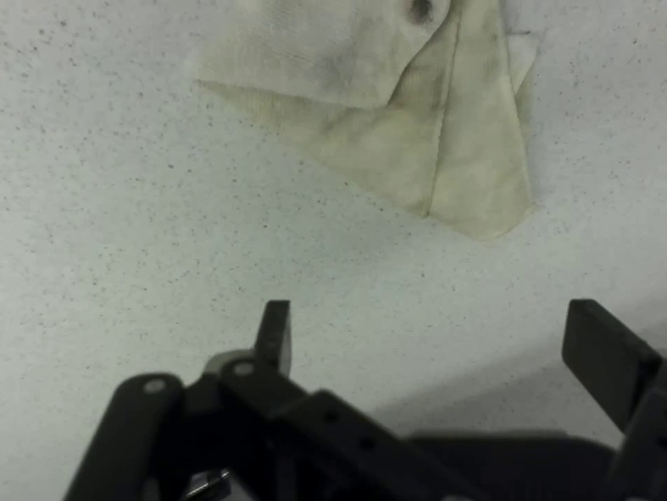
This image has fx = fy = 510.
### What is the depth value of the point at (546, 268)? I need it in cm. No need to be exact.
About 41 cm

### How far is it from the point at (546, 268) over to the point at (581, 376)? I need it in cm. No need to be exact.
About 28 cm

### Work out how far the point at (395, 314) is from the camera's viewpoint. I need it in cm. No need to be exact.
About 40 cm

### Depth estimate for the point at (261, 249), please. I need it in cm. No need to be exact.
About 33 cm

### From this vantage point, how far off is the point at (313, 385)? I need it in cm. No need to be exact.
About 43 cm

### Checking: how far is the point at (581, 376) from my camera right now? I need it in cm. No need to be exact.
About 15 cm

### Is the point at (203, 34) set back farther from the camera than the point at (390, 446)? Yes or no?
Yes

